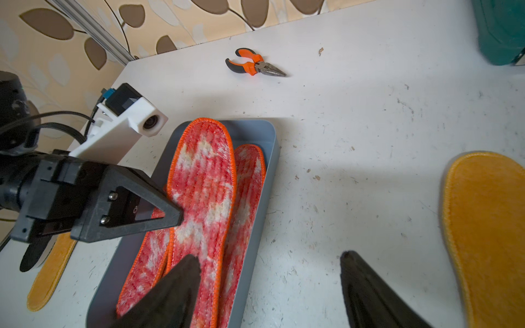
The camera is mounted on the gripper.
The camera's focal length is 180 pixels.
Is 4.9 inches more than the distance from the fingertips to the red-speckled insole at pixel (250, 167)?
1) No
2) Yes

1

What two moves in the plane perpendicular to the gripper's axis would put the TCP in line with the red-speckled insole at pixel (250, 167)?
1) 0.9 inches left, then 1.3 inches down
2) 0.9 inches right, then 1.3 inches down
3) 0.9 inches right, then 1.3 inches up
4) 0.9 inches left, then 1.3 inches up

1

